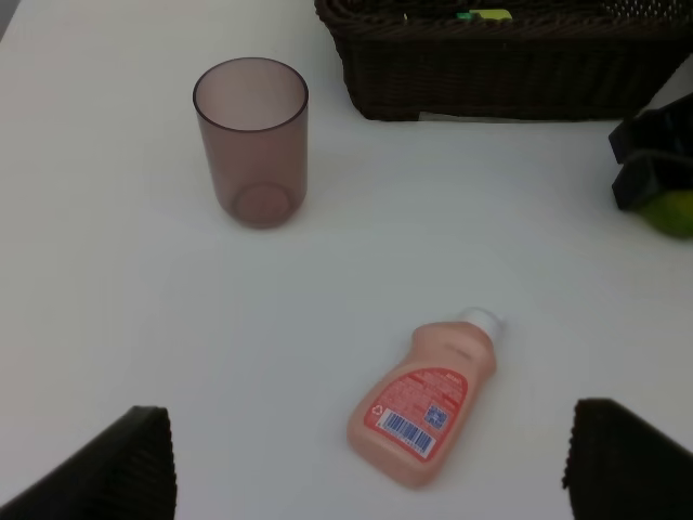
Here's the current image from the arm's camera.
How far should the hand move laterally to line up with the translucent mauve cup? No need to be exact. left: 60 mm
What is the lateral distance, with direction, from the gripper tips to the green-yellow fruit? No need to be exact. right: 215 mm
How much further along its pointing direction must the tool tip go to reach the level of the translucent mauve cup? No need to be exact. 280 mm
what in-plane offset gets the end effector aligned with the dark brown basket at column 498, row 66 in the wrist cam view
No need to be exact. right: 105 mm / up: 20 mm
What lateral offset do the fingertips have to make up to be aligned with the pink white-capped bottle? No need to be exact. right: 39 mm
